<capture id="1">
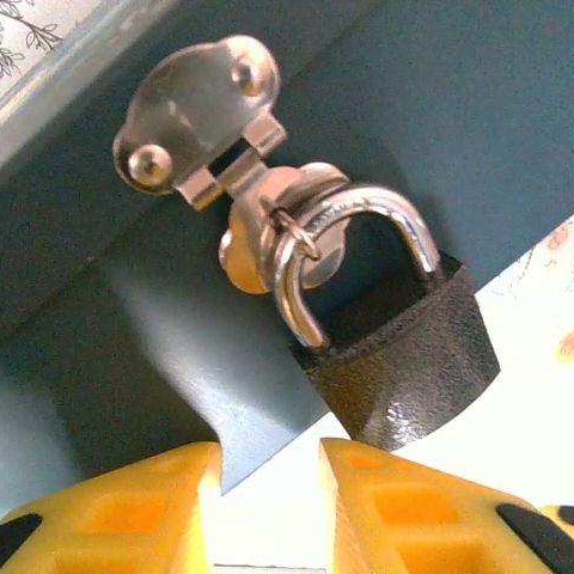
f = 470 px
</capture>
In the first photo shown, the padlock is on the right.
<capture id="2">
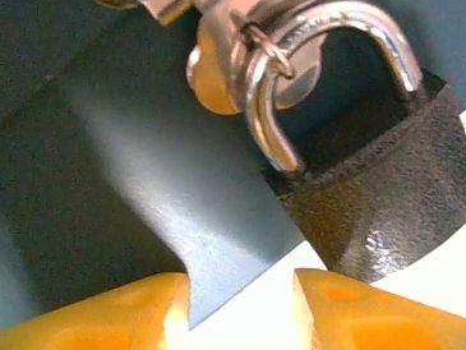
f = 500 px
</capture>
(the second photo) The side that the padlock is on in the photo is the right.
